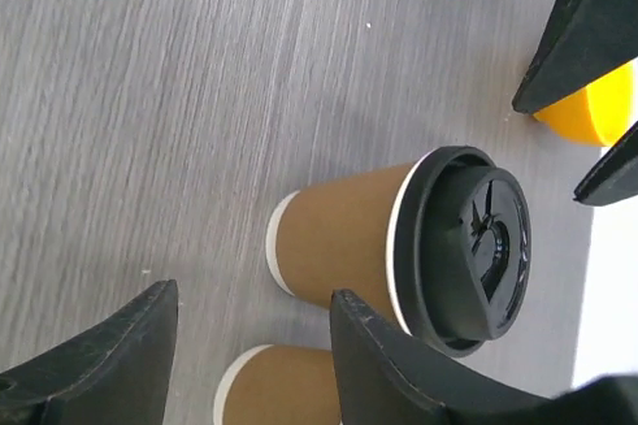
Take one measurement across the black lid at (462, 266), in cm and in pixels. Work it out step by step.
Physical size ~ 8.4 cm
Edge pixels: (462, 148), (462, 354)
Size in pixels = 354 - 148 = 206 px
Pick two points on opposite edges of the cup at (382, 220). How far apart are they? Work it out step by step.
Physical size ~ 11.2 cm
Edge pixels: (301, 190), (527, 276)
Size in pixels = sqrt((527 - 301)**2 + (276 - 190)**2) = 242 px
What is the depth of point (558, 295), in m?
0.512
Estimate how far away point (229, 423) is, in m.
0.240
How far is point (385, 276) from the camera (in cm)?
19.6
